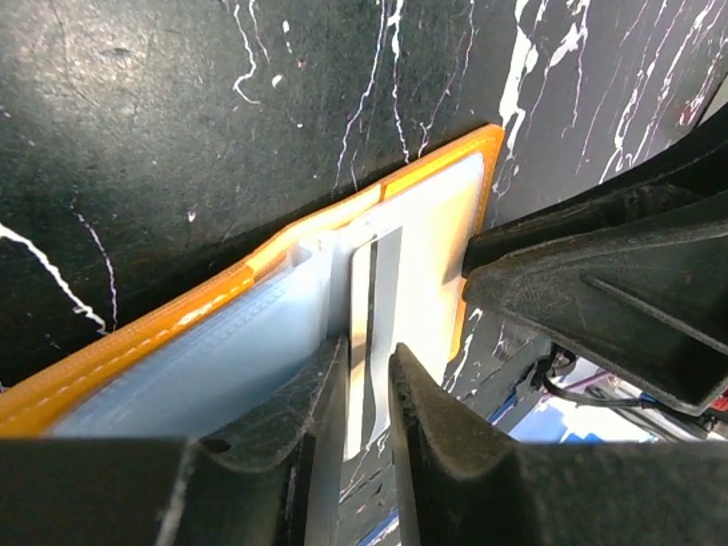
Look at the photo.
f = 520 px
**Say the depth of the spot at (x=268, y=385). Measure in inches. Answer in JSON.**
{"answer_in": 4.8}

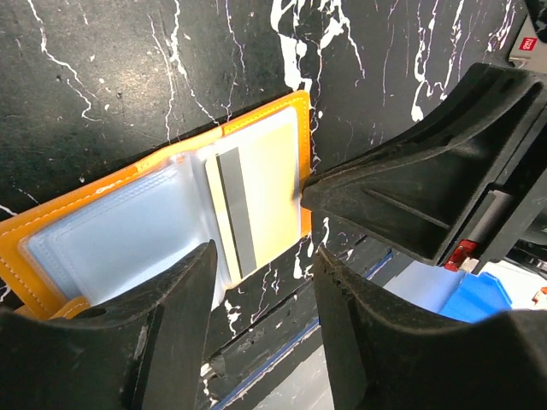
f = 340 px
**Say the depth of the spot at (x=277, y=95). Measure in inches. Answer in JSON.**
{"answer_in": 6.8}

